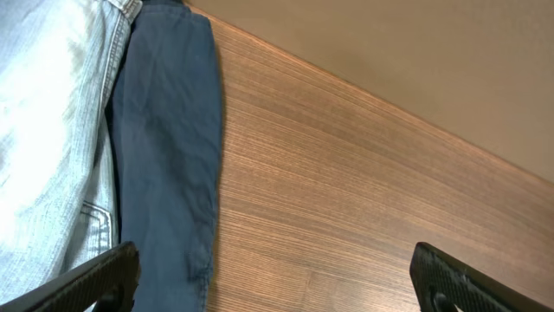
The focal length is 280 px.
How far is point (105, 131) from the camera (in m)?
0.27
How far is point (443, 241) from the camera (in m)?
0.41
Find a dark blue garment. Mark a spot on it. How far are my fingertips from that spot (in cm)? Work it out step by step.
Where the fingertips would meet: pixel (274, 256), depth ≈ 9.5 cm
Dark blue garment: pixel (166, 99), depth ≈ 30.2 cm
Ahead = object depth - fingertip depth = 30.2 - 9.5 = 20.7 cm
Right of the fingertips ≈ -11.9 cm
Down from the fingertips ≈ -9.5 cm
Straight-line distance = √(ahead² + right² + down²) = √(20.7² + (-11.9)² + (-9.5)²) = 25.7 cm
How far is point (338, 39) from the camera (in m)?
0.36
